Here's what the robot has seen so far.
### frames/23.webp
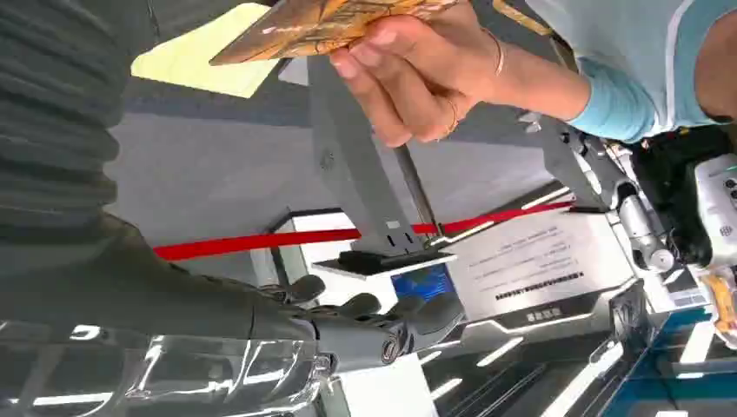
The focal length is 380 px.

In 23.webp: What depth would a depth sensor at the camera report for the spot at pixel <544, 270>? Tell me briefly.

Estimated at 15.2 ft.

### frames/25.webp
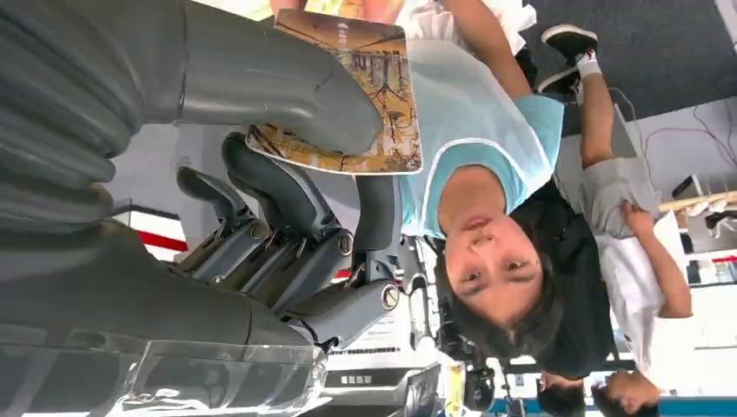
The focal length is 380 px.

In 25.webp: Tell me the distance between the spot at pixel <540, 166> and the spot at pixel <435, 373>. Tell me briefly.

It comes to 11.6 ft.

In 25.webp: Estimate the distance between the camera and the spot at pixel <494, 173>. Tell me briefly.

Its depth is about 2.3 ft.

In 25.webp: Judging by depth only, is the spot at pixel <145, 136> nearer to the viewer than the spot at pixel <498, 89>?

No.

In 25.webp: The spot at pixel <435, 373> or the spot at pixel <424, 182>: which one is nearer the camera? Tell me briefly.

The spot at pixel <424, 182> is nearer the lens.

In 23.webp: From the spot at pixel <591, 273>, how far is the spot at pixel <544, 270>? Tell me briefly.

1.7 ft or so.

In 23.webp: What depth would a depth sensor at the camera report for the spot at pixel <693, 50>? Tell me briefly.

Somewhere near 1.6 ft.

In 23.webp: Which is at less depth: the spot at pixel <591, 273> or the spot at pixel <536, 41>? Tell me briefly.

The nearer one is the spot at pixel <536, 41>.

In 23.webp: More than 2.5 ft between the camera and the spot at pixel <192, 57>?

No.

